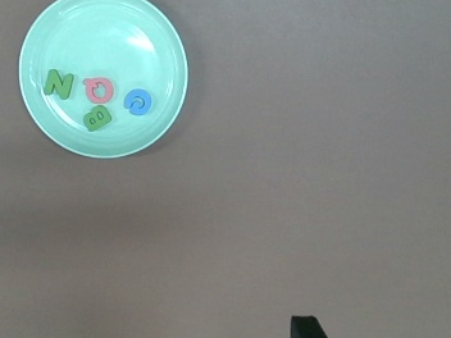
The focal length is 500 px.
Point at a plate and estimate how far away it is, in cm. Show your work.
Position in the image: (104, 67)
Opposite edges: (19, 72), (187, 72)
Apparent size = 187 - 19 = 168 px
Real size ~ 19.8 cm
Distance = focal length * real size / apparent size = 500 * 19.8 / 168 = 58.9 cm
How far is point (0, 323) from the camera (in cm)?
66.4
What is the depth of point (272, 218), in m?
0.631
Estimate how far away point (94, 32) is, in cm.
59.5
